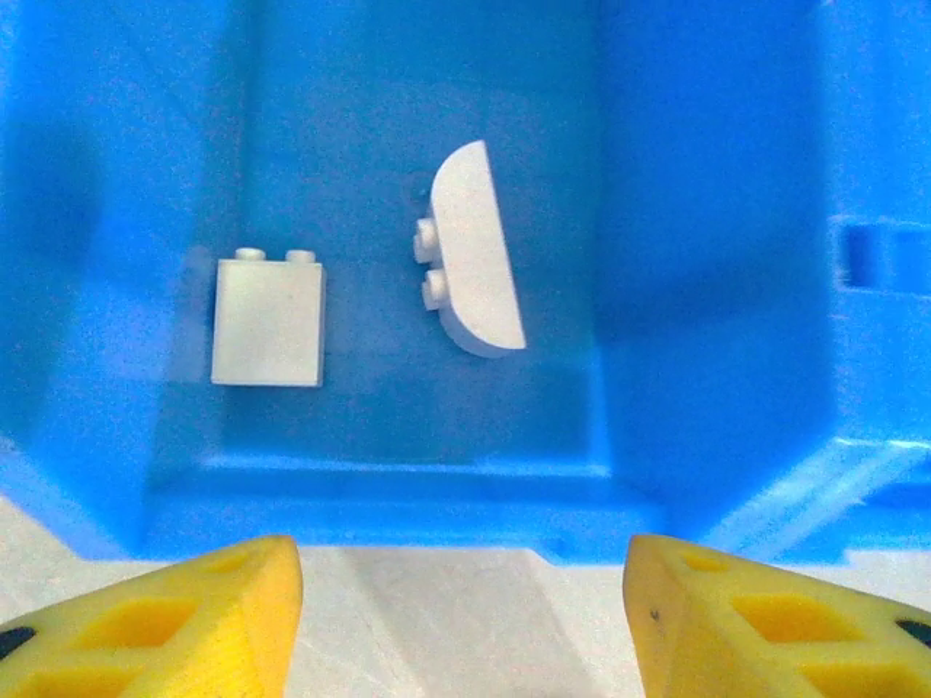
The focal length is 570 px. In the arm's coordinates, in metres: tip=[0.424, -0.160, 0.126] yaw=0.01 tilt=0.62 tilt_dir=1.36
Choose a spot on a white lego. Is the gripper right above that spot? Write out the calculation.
White lego: pixel (269, 301)
Spot straight below the gripper: (431, 523)
Offset right in the picture ~ -0.045 m
Offset up in the picture ~ 0.061 m
Picture right, in the arm's axes = (cos(yaw), sin(yaw)) = (cos(0.01), sin(0.01)) = (1.000, 0.010)
Picture up, in the arm's axes = (-sin(yaw), cos(yaw)) = (-0.010, 1.000)
Move = offset right * picture right + offset up * picture up = -0.045 * (1.000, 0.010) + 0.061 * (-0.010, 1.000) = (-0.046, 0.061) m
New position = tip + move = (0.424, -0.160) + (-0.046, 0.061) = (0.378, -0.099) m
Length of the move = sqrt((-0.046)**2 + 0.061**2) = 0.076 m
Lined up (within 0.02 m)? 0.076 >= 0.02, so no
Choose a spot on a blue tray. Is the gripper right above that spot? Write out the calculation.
Blue tray: pixel (709, 166)
Spot straight below the gripper: (431, 523)
Offset right in the picture ~ 0.065 m
Offset up in the picture ~ 0.084 m
Picture right, in the arm's axes = (cos(yaw), sin(yaw)) = (cos(0.01), sin(0.01)) = (1.000, 0.010)
Picture up, in the arm's axes = (-sin(yaw), cos(yaw)) = (-0.010, 1.000)
Move = offset right * picture right + offset up * picture up = 0.065 * (1.000, 0.010) + 0.084 * (-0.010, 1.000) = (0.064, 0.085) m
New position = tip + move = (0.424, -0.160) + (0.064, 0.085) = (0.488, -0.075) m
Length of the move = sqrt(0.064**2 + 0.085**2) = 0.106 m
Lined up (within 0.02 m)? 0.106 >= 0.02, so no
